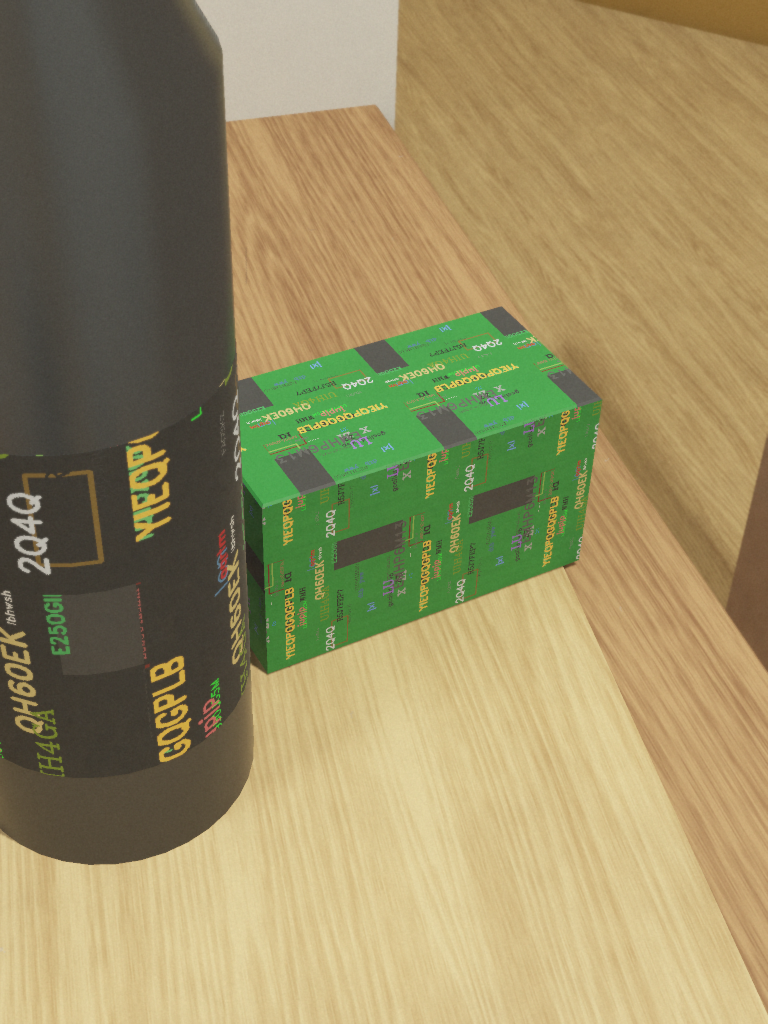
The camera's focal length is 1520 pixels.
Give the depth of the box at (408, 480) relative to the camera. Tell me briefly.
Roughly 48.9 cm.
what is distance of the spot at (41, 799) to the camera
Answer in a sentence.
That's 43.5 cm.
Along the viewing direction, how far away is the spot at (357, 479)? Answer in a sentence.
That's 47.7 cm.
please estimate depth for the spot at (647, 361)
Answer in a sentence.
That's 193.4 cm.
